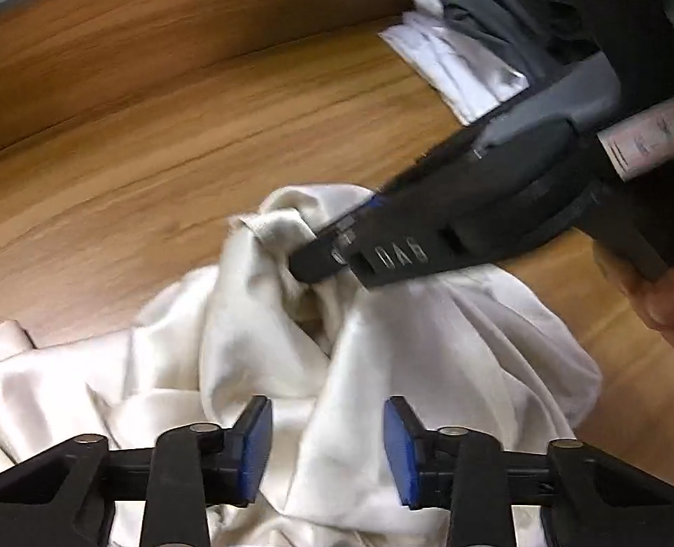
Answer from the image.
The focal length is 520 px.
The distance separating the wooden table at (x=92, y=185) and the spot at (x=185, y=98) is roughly 12.0 cm.
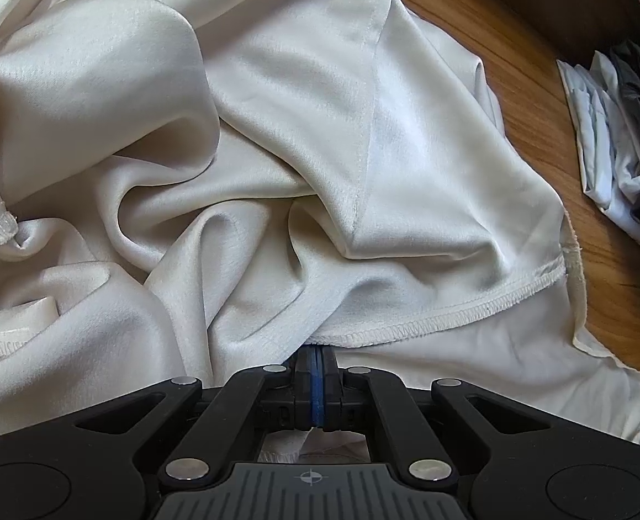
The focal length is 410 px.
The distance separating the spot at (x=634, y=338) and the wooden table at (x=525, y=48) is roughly 35.6 cm.
